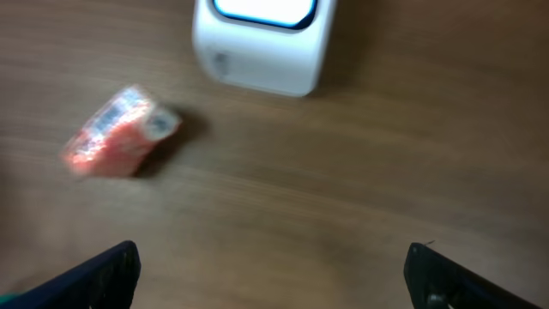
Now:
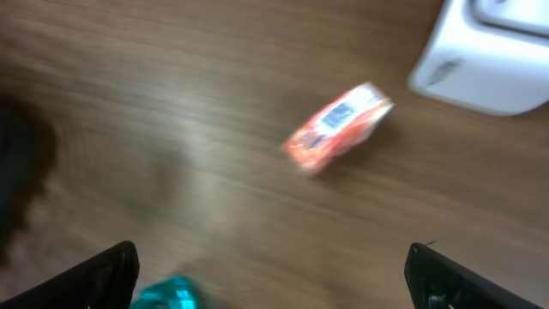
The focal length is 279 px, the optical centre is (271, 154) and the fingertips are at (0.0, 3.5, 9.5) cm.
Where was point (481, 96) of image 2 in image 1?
[269, 82]
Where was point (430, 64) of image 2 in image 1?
[206, 57]
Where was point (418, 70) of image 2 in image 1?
[202, 63]
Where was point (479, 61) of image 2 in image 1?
[241, 51]
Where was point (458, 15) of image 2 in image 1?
[207, 9]
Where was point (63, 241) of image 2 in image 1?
out of view
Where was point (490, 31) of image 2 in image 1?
[235, 23]
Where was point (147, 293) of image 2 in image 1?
out of view
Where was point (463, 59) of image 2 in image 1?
[228, 50]
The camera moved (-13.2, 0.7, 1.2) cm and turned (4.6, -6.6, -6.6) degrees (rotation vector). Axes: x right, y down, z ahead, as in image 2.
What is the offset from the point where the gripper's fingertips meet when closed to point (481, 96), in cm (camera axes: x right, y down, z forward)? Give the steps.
In image 1: (269, 82)
Lens distortion: small
Without the rotation = (269, 82) rotated by (-4.6, 6.6, 6.6) degrees = (308, 107)
Disparity in x = 308 - 481 = -173 px
Pixels from centre = 308 - 271 = 37 px
Depth = (focal length * move right - pixels from centre * move ahead) / disparity = (279 * (-13.2) - 37 * 1.2) / (-173) = (-3682.8 - 44.4) / (-173) = -3727.2 / (-173) = 21.5 cm
Right of the camera ≈ 16.4 cm
Down from the camera ≈ -4.5 cm
Offset = (right, down, depth) - fingertips = (16.4, -4.5, 21.5) - (0.0, 3.5, 9.5) = (16.4, -8.0, 12.0) cm
Between the fingers? no
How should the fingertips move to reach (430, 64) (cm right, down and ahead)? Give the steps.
In image 1: (206, 57)
Lens distortion: small
Without the rotation = (206, 57) rotated by (-4.6, 6.6, 6.6) degrees = (250, 78)
Disparity in x = 250 - 430 = -180 px
Pixels from centre = 250 - 271 = -21 px
Depth = (focal length * move right - pixels from centre * move ahead) / disparity = (279 * (-13.2) - (-21) * 1.2) / (-180) = (-3682.8 - (-25.2)) / (-180) = -3657.6 / (-180) = 20.3 cm
Right of the camera = (x - centre x) * depth / focal length = (430 - 271) * 20.3 / 279 = 11.6 cm
Down from the camera = (y - centre y) * depth / focal length = (64 - 154) * 20.3 / 279 = -6.5 cm
Offset = (right, down, depth) - fingertips = (11.6, -6.5, 20.3) - (0.0, 3.5, 9.5) = (11.6, -10.0, 10.8) cm
Between the fingers? no
